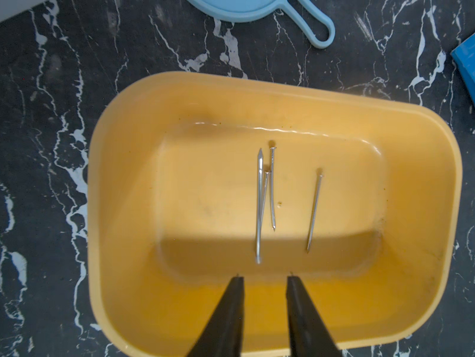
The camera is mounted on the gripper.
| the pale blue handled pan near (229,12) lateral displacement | Left 3.1 cm |
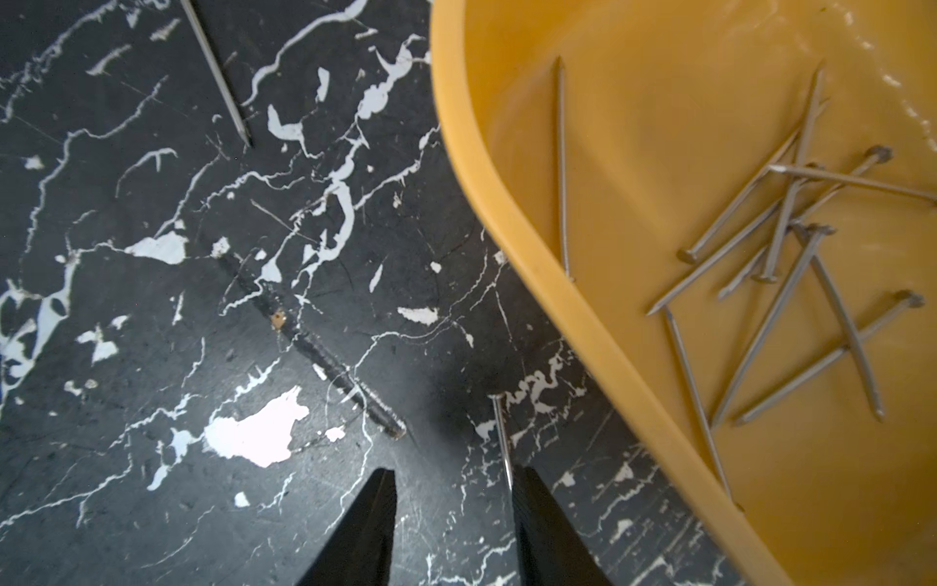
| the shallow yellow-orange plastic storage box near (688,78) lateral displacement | Right 8.3 cm |
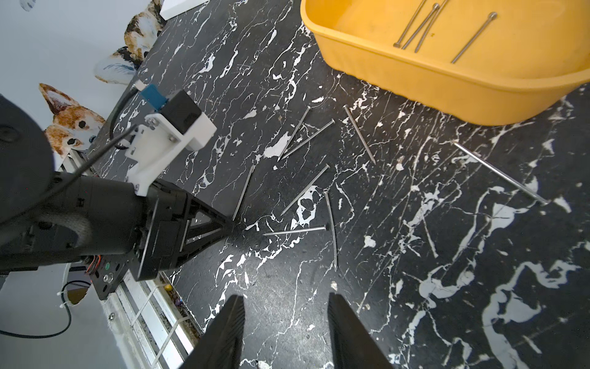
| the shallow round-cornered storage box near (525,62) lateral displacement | Right 20.6 cm |
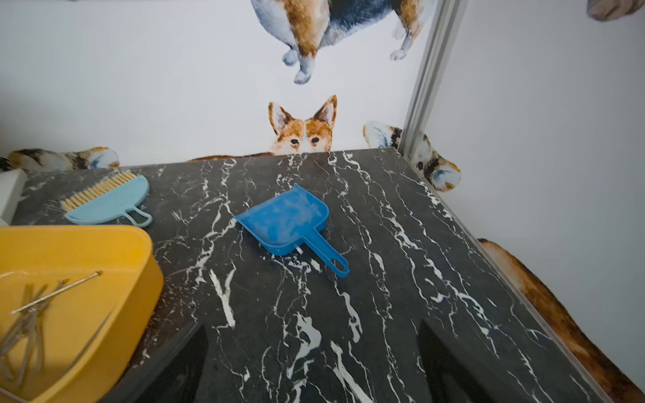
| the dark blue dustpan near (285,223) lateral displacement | Left 4.5 cm |
